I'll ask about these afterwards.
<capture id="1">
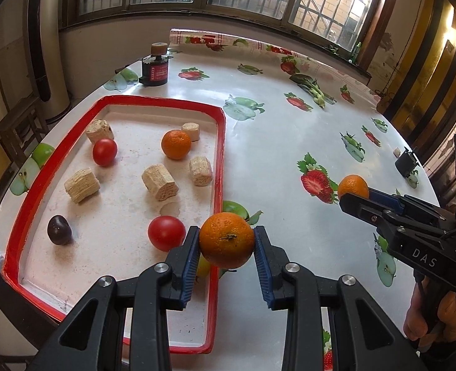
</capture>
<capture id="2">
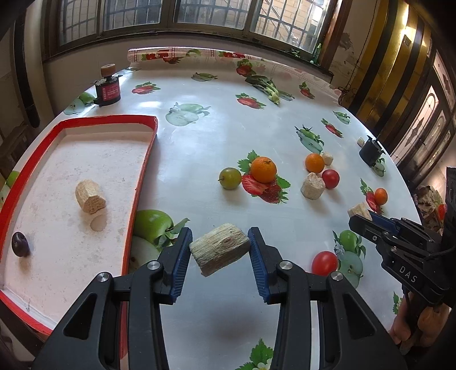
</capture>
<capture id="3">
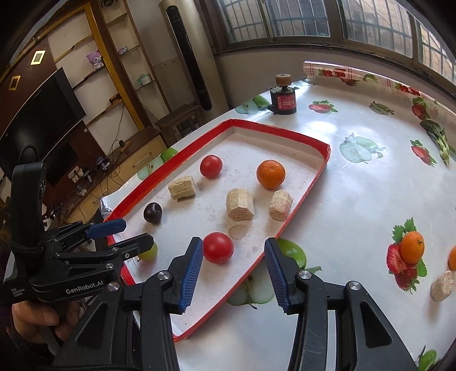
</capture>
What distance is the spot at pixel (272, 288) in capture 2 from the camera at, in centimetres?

approx. 6.8 cm

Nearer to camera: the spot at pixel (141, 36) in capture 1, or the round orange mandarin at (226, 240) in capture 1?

the round orange mandarin at (226, 240) in capture 1

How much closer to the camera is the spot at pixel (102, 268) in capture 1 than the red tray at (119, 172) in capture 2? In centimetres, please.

6.7 cm

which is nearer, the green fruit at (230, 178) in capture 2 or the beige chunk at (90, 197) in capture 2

the beige chunk

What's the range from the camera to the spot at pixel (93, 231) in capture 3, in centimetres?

approx. 16.1 cm

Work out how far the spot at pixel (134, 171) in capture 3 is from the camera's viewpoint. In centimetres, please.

approx. 156.6 cm

